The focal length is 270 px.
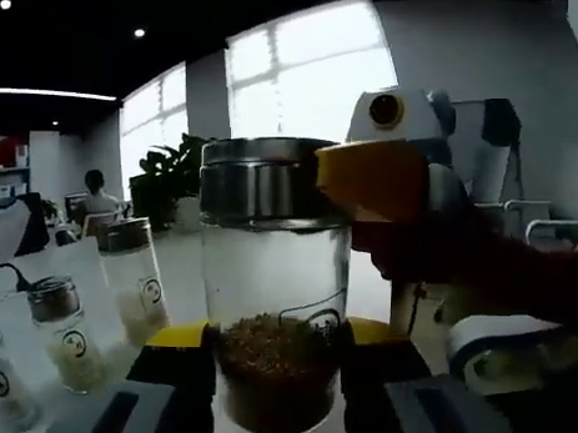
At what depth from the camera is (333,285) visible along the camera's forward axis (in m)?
0.086

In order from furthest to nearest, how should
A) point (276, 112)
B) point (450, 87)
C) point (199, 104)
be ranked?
1. point (199, 104)
2. point (276, 112)
3. point (450, 87)

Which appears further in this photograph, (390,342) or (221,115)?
(221,115)

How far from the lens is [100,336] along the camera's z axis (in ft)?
0.682

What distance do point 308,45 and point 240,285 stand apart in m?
2.728

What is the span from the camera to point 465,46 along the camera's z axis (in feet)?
5.204

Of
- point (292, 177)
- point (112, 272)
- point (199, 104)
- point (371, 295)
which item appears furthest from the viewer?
point (199, 104)

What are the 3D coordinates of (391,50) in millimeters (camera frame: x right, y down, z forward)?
(942, -1480, 1894)

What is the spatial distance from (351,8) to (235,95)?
157.5 cm

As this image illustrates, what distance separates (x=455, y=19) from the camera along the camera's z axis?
5.075 ft

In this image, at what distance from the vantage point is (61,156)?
11.266 feet

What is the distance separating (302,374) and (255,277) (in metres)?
0.041

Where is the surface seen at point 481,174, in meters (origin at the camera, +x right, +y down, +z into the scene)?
(1.425, -0.296, 1.543)

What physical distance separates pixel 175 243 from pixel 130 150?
362.4 cm

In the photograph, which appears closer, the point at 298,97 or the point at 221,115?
the point at 298,97

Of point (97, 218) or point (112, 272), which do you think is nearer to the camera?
point (112, 272)

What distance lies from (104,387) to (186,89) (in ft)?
10.979

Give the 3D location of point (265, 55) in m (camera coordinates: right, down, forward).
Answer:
(-0.238, -1.693, 2.390)

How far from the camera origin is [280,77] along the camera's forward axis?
2.373 metres

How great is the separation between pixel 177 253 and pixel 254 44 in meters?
2.697

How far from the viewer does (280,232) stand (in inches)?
3.01

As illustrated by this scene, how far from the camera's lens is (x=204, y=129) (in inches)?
108.47

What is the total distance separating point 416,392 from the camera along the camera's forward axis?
0.057 meters
